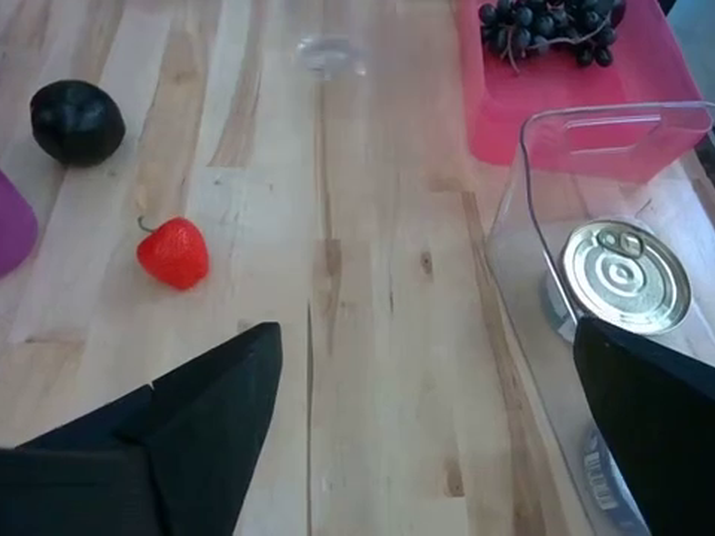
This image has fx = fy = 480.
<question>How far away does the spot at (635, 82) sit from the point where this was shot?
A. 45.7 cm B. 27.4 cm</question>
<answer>A.</answer>
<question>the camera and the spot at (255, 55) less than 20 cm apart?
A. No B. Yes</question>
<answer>A.</answer>
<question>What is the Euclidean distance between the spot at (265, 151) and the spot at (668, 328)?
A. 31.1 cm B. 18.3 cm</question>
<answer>A.</answer>
